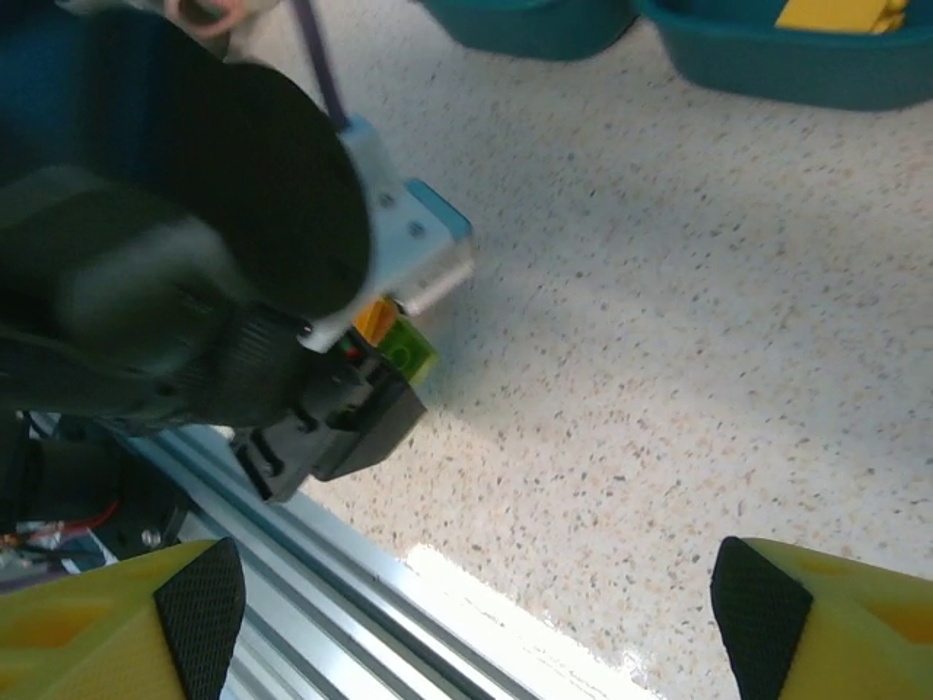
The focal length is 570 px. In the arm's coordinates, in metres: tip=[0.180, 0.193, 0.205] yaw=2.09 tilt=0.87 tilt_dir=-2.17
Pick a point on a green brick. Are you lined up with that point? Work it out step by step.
Green brick: at (410, 350)
Spot straight below the gripper: (676, 542)
Gap right in the picture ≈ -0.110 m
Gap up in the picture ≈ 0.094 m
Picture right, in the arm's axes = (cos(yaw), sin(yaw)) = (cos(2.09), sin(2.09)) = (-0.496, 0.868)
Picture up, in the arm's axes = (-sin(yaw), cos(yaw)) = (-0.868, -0.496)
Move = gap right × picture right + gap up × picture up = -0.110 × (-0.496, 0.868) + 0.094 × (-0.868, -0.496) = (-0.027, -0.142) m
New position = tip + move = (0.180, 0.193) + (-0.027, -0.142) = (0.153, 0.051) m
Distance to move = √((-0.027)² + (-0.142)²) = 0.145 m
Lined up (within 0.02 m)? 0.145 ≥ 0.02, so no
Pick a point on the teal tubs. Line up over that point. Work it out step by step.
Teal tubs: at (787, 66)
Spot straight below the gripper: (676, 542)
Gap right in the picture ≈ 0.075 m
Gap up in the picture ≈ 0.192 m
Picture right, in the arm's axes = (cos(yaw), sin(yaw)) = (cos(2.09), sin(2.09)) = (-0.496, 0.868)
Picture up, in the arm's axes = (-sin(yaw), cos(yaw)) = (-0.868, -0.496)
Move = gap right × picture right + gap up × picture up = 0.075 × (-0.496, 0.868) + 0.192 × (-0.868, -0.496) = (-0.204, -0.030) m
New position = tip + move = (0.180, 0.193) + (-0.204, -0.030) = (-0.024, 0.163) m
Distance to move = √((-0.204)² + (-0.030)²) = 0.206 m
Already lined up (within 0.02 m)? 0.206 ≥ 0.02, so no
